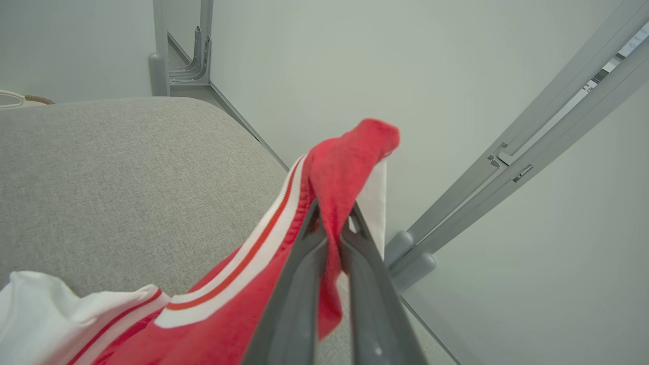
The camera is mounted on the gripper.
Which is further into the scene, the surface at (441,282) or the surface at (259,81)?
The surface at (259,81)
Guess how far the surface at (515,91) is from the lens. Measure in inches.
14.2 inches
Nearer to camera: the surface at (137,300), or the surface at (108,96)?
The surface at (137,300)
